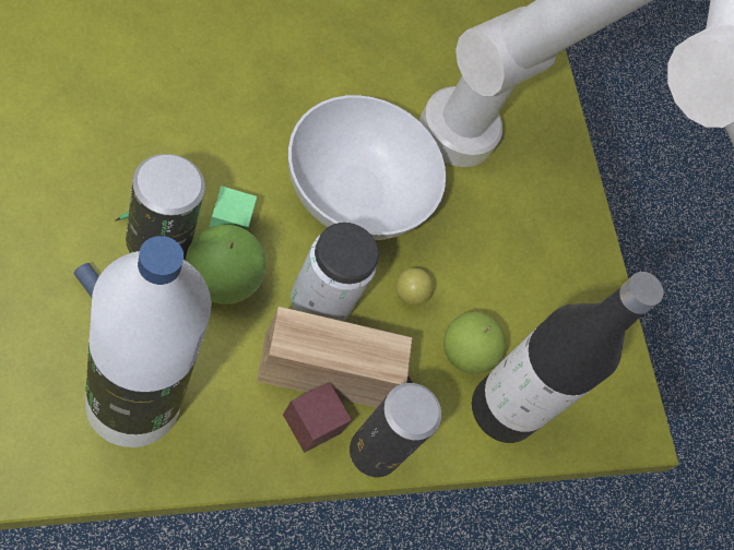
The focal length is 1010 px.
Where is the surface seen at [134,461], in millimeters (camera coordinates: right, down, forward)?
(-215, 173, 944)

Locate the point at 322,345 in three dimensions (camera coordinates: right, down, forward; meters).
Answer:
(-0.042, 0.067, 0.965)

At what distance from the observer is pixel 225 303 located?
1012 millimetres

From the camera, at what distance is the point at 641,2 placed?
887 mm

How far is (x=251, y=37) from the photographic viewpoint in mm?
1195

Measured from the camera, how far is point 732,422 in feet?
6.995

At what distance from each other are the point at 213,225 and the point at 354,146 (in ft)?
0.658

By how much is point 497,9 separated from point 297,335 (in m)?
0.591

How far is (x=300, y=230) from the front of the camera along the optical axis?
1.098 m

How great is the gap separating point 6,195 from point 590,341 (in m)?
0.593

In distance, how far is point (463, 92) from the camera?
1.118 m

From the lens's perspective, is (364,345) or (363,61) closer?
(364,345)

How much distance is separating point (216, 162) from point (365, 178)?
0.167 metres

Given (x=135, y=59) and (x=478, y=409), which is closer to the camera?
(x=478, y=409)

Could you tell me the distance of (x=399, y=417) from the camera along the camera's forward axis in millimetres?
886

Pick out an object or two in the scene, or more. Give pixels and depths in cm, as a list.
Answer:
- bottle (560, 361): 88.7 cm
- bowl (366, 166): 115.2 cm
- jar (335, 272): 94.8 cm
- can (395, 430): 88.3 cm

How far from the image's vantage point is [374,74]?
122.0 centimetres
